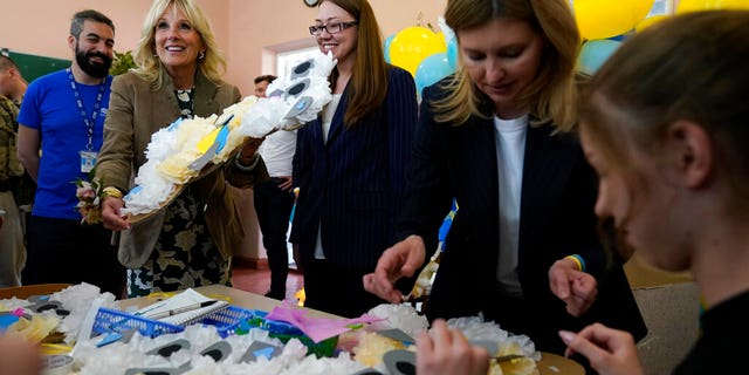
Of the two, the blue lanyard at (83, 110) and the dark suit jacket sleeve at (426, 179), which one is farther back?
the blue lanyard
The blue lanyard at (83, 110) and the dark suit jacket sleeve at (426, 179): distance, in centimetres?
163.9 cm
